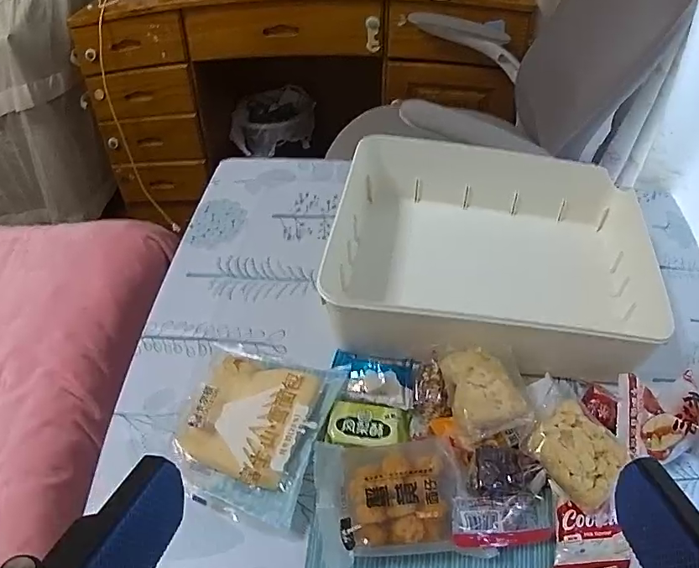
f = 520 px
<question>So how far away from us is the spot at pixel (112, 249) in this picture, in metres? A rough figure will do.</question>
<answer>0.75 m</answer>
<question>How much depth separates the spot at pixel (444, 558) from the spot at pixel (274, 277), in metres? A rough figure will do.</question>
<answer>0.19 m</answer>
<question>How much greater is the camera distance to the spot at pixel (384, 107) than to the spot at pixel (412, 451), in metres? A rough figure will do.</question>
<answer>0.79 m</answer>
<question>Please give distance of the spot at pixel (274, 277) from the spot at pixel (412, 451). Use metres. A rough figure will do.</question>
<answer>0.25 m</answer>
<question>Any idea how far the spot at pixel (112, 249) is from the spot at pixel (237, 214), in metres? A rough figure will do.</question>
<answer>0.28 m</answer>
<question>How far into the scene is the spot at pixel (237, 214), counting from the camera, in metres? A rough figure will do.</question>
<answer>0.62 m</answer>
